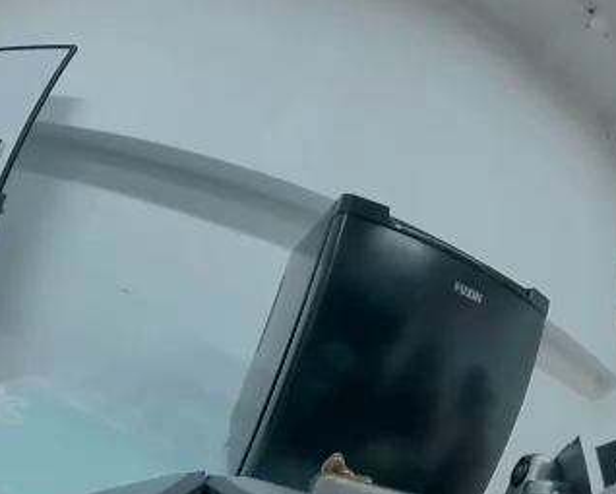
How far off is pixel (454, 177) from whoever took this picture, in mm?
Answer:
1123 millimetres.
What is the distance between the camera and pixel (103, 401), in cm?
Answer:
44.6 centimetres.
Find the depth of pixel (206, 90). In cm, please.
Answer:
94.6 centimetres.
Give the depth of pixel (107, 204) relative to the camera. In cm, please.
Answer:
90.3 centimetres.
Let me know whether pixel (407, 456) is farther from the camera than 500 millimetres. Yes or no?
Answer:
No.
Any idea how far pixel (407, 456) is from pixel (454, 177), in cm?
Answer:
102.0 centimetres.
